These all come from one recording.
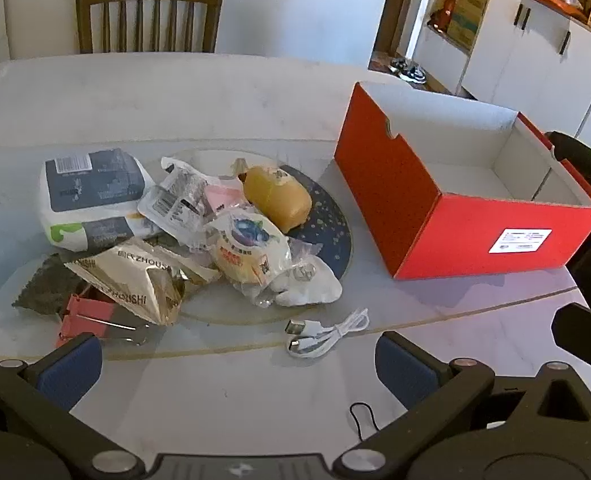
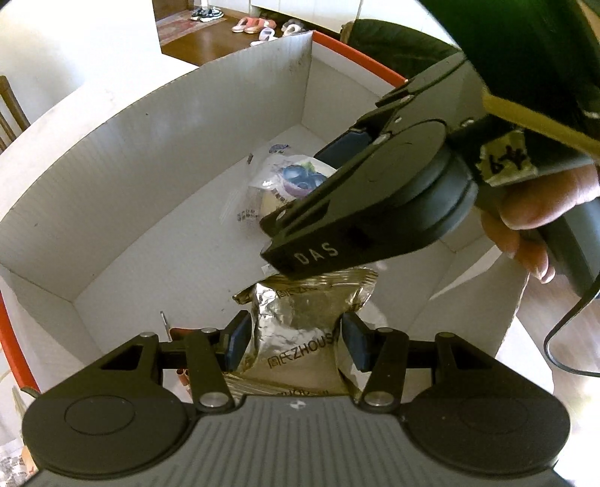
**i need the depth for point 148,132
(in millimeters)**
The depth is 166 mm.

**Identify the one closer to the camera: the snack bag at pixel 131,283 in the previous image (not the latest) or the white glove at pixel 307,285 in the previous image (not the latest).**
I'd say the snack bag.

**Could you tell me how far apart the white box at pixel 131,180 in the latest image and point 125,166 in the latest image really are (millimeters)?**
Around 16 mm.

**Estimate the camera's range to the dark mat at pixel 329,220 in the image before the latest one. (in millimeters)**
Roughly 448 mm.

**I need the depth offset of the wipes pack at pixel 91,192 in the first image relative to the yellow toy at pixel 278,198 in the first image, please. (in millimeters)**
Just about -64 mm.

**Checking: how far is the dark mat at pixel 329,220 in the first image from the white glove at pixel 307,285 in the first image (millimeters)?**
120 mm

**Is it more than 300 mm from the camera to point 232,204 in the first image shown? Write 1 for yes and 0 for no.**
1

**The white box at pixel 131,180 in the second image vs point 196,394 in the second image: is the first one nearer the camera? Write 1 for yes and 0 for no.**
0

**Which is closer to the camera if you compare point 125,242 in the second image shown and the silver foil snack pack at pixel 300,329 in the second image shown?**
The silver foil snack pack at pixel 300,329 in the second image shown.

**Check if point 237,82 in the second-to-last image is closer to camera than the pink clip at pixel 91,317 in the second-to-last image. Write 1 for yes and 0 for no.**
0

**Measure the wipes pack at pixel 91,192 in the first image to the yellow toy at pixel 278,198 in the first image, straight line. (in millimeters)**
171 mm

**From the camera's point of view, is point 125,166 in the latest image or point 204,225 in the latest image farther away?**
Point 204,225 in the latest image sits farther back.

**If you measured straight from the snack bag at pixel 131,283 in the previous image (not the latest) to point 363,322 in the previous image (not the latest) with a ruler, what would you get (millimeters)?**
Straight line: 193 mm.

